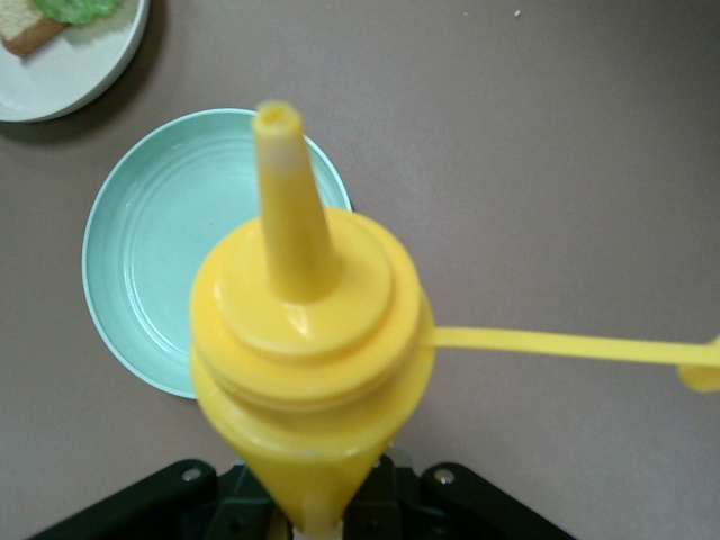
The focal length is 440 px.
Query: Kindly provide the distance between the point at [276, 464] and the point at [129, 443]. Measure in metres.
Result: roughly 0.299 m
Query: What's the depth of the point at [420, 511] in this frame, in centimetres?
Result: About 10.6 cm.
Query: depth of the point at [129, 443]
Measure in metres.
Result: Its depth is about 0.315 m.
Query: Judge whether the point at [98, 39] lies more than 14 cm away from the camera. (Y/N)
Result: Y
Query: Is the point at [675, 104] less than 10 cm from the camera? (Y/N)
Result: N
